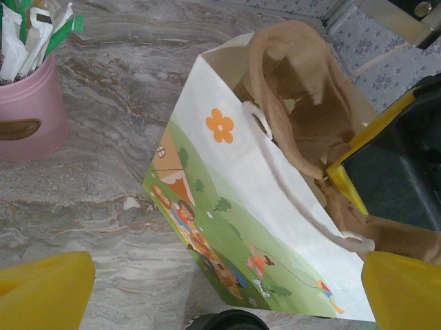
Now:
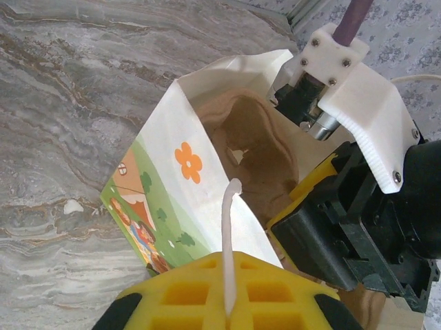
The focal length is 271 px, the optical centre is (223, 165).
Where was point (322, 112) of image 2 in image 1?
moved
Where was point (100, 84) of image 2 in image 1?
[150, 95]
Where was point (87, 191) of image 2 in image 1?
[143, 189]
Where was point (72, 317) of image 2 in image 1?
[133, 300]
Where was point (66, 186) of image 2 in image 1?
[125, 185]
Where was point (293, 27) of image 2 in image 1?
[328, 29]
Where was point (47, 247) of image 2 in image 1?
[111, 238]
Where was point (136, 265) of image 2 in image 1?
[187, 257]
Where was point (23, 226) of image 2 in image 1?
[92, 219]
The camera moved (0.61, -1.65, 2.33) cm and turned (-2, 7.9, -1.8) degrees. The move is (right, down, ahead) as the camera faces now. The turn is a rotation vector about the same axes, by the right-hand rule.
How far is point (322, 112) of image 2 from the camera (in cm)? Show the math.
Same point in image 1: it moved, so can't triangulate
Estimated depth ≈ 12.5 cm
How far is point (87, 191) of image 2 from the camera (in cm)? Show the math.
Same point in image 1: (143, 189)
Lens distortion: small
With the camera's turn undone = (143, 189) rotated by (2, -7.9, 1.8) degrees = (100, 177)
Shift in y = 177 − 191 = -14 px
Pixels from centre = 177 − 165 = 12 px
Depth = (focal length × move down − pixels from centre × move ahead) ÷ shift = (271 × (-1.65) − 12 × 2.33) ÷ (-14) = (-447.15 − 27.96) ÷ (-14) = -475.11 ÷ (-14) = 33.9 cm
